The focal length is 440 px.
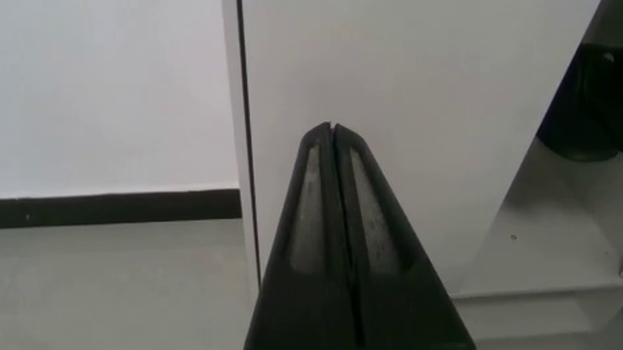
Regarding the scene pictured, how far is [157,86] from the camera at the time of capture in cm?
55.7

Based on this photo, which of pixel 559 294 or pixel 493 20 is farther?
pixel 559 294

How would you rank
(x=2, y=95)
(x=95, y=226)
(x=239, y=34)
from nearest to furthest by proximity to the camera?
(x=239, y=34), (x=2, y=95), (x=95, y=226)

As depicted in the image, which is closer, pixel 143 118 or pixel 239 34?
pixel 239 34

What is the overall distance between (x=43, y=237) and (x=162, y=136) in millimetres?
283

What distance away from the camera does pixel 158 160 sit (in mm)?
643

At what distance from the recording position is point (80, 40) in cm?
50.4

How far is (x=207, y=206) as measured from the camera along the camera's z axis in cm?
70.8

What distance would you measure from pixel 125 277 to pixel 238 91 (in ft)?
1.647

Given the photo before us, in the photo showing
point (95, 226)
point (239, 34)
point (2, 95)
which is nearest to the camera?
point (239, 34)

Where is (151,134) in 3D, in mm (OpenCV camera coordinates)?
(-228, -58, 609)

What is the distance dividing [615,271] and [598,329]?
0.115 metres

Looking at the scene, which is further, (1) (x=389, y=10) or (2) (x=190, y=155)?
(2) (x=190, y=155)

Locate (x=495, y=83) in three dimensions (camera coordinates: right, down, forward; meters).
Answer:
(0.123, -0.062, 0.294)

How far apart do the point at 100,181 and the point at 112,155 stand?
5.7cm

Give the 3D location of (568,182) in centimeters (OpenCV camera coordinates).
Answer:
(37.6, 1.0, 64.8)

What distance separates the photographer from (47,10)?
18.69 inches

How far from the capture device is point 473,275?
21.08 inches

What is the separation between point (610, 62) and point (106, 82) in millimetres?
583

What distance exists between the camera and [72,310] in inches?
24.18

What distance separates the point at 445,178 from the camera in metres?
0.355

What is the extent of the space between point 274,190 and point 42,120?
0.429 meters

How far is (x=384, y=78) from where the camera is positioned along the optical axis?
0.276 meters
